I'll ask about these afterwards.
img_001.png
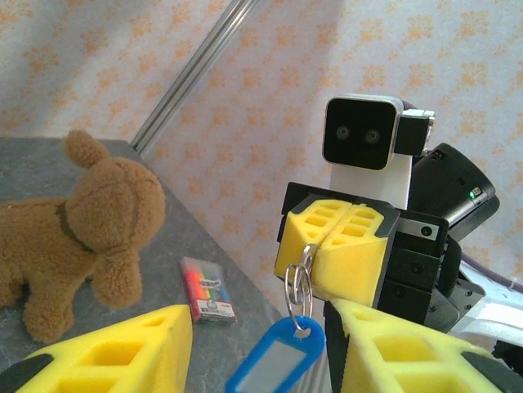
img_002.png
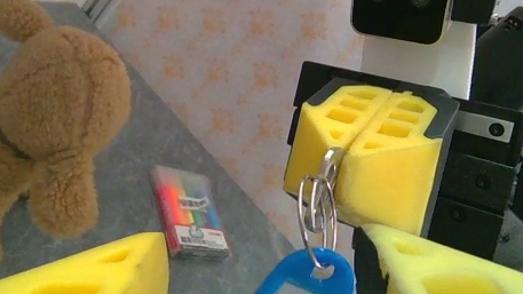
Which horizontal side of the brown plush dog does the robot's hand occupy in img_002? right
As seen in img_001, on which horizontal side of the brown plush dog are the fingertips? right
